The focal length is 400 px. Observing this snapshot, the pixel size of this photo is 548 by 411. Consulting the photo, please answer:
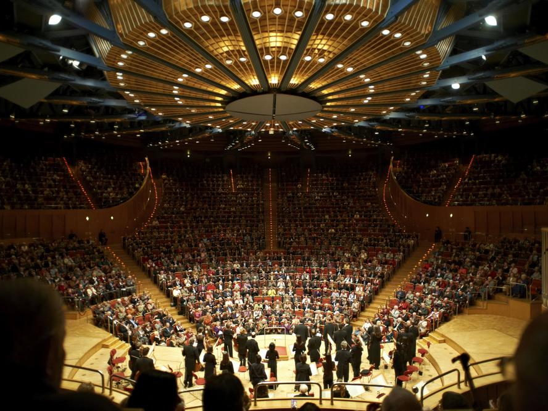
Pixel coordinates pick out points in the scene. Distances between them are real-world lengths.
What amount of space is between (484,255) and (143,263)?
52.5 ft

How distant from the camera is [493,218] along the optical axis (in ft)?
68.4

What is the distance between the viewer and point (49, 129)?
2212 cm

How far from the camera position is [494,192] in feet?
70.1

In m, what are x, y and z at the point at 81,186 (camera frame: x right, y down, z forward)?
(-11.11, -1.12, 23.08)

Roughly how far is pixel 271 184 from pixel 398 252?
36.4ft

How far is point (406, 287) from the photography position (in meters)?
17.1

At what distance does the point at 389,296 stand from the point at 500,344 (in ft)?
20.8

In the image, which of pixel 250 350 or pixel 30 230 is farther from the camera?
pixel 30 230

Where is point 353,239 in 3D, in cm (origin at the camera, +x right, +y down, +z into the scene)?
(455, 196, 2291)

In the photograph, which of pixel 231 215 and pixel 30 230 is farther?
pixel 231 215

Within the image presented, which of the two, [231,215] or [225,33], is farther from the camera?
[231,215]

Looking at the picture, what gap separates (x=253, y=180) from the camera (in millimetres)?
28562

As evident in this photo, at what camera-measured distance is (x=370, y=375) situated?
10860 millimetres

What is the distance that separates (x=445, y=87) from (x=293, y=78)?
24.2 feet

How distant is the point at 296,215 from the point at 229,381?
78.8 feet

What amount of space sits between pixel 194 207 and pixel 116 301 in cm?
1122

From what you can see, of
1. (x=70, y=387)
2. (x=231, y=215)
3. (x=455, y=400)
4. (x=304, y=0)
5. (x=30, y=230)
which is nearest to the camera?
(x=455, y=400)

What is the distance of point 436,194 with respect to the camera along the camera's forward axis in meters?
24.3

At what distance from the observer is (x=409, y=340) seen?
10.9m

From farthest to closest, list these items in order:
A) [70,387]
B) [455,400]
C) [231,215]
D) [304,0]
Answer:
[231,215] → [70,387] → [304,0] → [455,400]

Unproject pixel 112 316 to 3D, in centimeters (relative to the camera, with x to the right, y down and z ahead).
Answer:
(-558, 382, 1376)

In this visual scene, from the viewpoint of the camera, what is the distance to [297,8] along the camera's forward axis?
6.63 m
